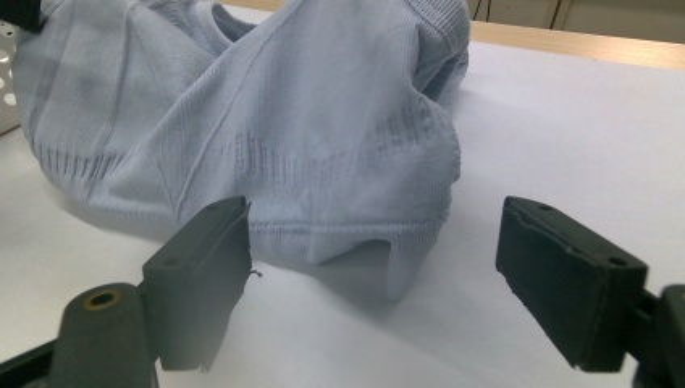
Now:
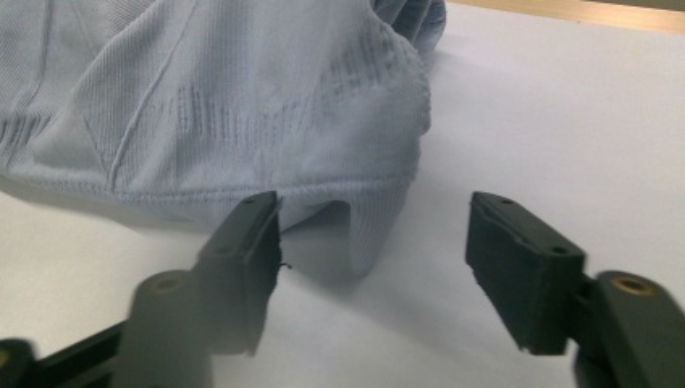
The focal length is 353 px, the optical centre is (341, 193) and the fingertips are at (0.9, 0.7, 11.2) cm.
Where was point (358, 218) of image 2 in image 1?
[397, 254]
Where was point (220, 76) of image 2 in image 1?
[271, 124]
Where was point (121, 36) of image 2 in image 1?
[191, 90]
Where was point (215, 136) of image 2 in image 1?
[267, 175]
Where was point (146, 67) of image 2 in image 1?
[208, 115]
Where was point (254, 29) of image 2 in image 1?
[303, 86]
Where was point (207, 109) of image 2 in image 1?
[260, 152]
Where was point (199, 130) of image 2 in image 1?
[253, 170]
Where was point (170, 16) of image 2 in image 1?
[229, 72]
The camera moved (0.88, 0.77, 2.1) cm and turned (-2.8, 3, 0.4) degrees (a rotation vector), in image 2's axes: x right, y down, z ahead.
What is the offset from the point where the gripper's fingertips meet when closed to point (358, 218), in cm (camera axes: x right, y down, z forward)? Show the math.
Same point in image 1: (397, 254)
Lens distortion: small
Corrected for the turn = (397, 254) rotated by (2.8, -3, -0.4) degrees = (378, 236)
Shift in x = 378 - 358 = 20 px
Pixels from centre = 378 - 341 = 37 px
Depth = (focal length * move right - pixels from centre * move ahead) / shift = (353 * 0.88 - 37 * 2.1) / 20 = (310.64 - 77.7) / 20 = 232.94 / 20 = 11.6 cm
Right of the camera = (x - centre x) * depth / focal length = (358 - 341) * 11.6 / 353 = 0.6 cm
Down from the camera = (y - centre y) * depth / focal length = (218 - 193) * 11.6 / 353 = 0.8 cm
Offset = (right, down, depth) - fingertips = (0.6, 0.8, 11.6) - (0.9, 0.7, 11.2) = (-0.3, 0.1, 0.4) cm
Is that point where the fingertips would close? yes
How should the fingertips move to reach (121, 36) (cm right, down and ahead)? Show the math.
Same point in image 1: (191, 90)
Lens distortion: small
Corrected for the turn = (191, 90) rotated by (2.8, -3, -0.4) degrees = (165, 69)
Shift in x = 165 - 121 = 44 px
Pixels from centre = 165 - 341 = -176 px
Depth = (focal length * move right - pixels from centre * move ahead) / shift = (353 * 0.88 - (-176) * 2.1) / 44 = (310.64 - (-369.6)) / 44 = 680.24 / 44 = 15.5 cm
Right of the camera ≈ -9.8 cm
Down from the camera ≈ -7.0 cm
Offset = (right, down, depth) - fingertips = (-9.8, -7.0, 15.5) - (0.9, 0.7, 11.2) = (-10.7, -7.7, 4.3) cm
Is that point where the fingertips would close? no
